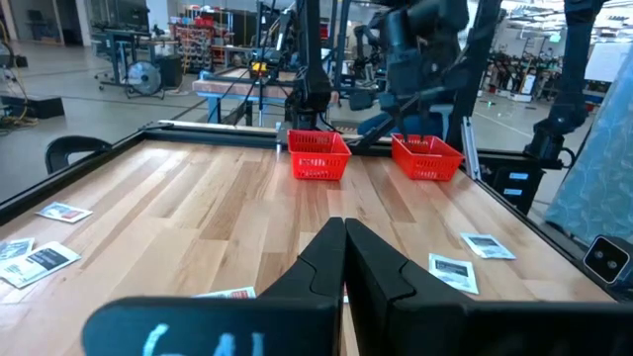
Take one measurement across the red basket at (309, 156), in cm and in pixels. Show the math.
Real size ≈ 10.6 cm
Opposite edges: (291, 154), (348, 157)
Size in the image = √((348 - 291)² + (157 - 154)²) = 57 px
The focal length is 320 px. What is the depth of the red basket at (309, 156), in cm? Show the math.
Distance from the camera = focal length · real size / size in the image = 320 · 10.6 / 57 = 59.5 cm
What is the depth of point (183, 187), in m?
0.544
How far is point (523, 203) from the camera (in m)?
0.810
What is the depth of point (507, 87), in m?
3.502
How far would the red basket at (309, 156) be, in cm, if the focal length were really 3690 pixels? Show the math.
Distance from the camera = focal length · real size / size in the image = 3690 · 10.6 / 57 = 686.2 cm
